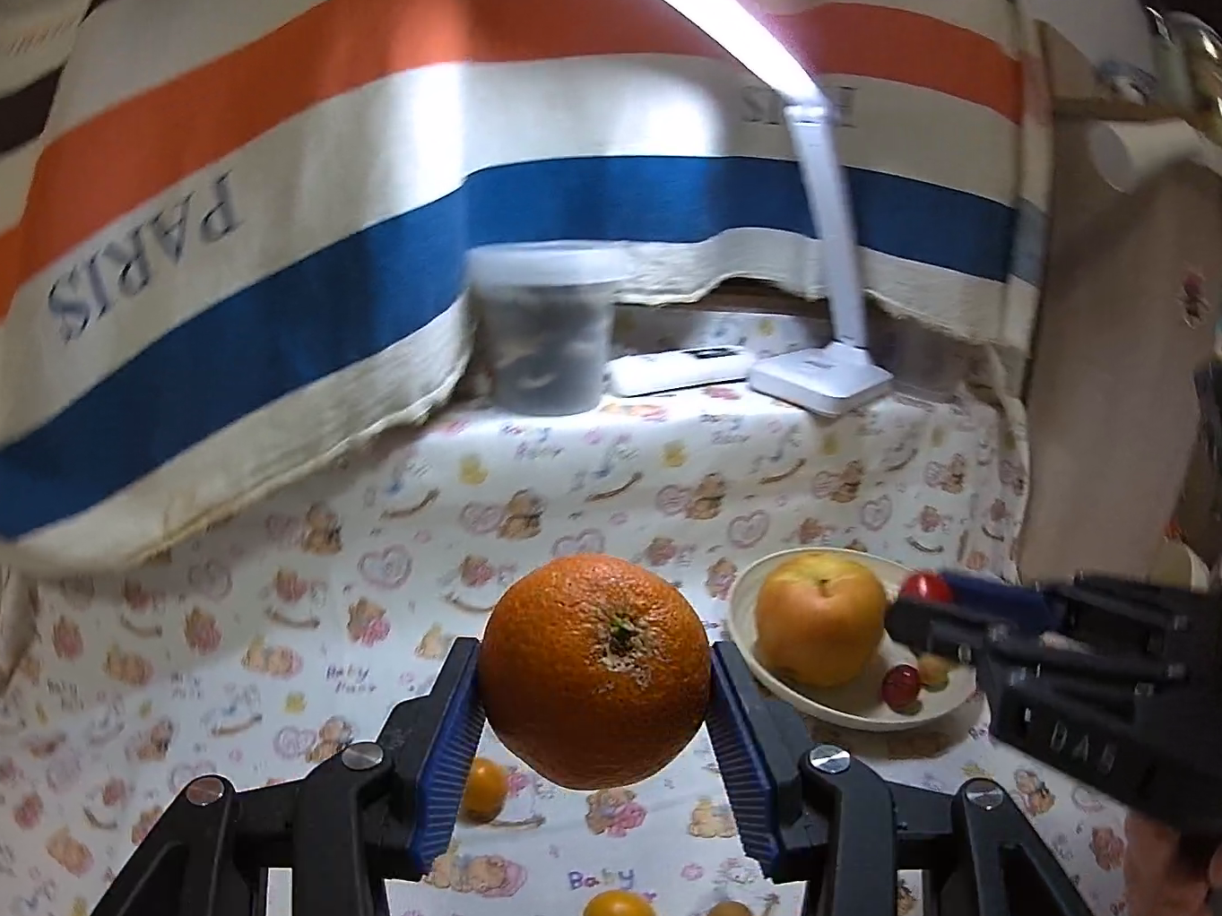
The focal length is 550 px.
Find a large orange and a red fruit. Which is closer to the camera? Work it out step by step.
Large orange: pixel (594, 665), depth ≈ 9.5 cm
Red fruit: pixel (904, 681), depth ≈ 29.2 cm
Compare the depths: 9.5 < 29.2
Closer to the camera: large orange
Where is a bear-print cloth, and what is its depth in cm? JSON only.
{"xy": [276, 637], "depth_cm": 33.8}
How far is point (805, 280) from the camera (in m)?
0.402
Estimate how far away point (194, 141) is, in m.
0.182
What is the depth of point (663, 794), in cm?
26.2
